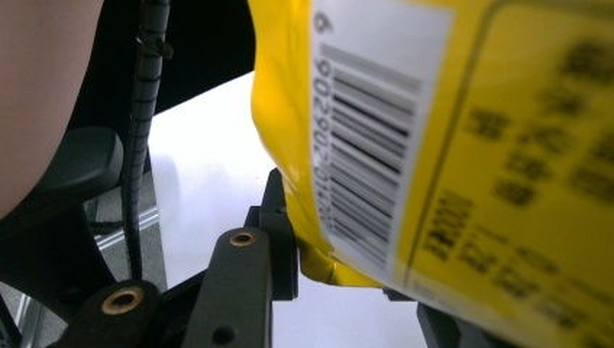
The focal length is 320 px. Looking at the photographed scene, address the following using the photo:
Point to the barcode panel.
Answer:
[362, 158]

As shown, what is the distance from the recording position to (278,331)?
0.182 meters

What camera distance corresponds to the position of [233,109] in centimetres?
35.9

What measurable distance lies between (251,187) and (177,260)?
0.079 meters

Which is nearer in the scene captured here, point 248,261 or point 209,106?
point 248,261

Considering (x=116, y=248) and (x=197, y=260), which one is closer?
(x=197, y=260)

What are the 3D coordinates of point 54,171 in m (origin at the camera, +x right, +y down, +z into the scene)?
(-0.189, -0.001, 0.234)

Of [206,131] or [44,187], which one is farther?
[206,131]

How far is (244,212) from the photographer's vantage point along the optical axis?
250 millimetres

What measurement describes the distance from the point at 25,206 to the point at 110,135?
8.2 cm

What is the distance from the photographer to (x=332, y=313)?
182mm

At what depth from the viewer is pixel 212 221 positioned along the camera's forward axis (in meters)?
0.252

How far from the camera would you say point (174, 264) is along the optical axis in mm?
232

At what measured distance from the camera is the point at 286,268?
0.287 feet

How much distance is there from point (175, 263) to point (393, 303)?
0.510 ft

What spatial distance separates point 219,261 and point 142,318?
0.059 feet

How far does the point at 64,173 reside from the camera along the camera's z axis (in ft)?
0.765

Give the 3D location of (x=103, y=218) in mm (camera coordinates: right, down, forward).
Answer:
(-795, 175, 1225)
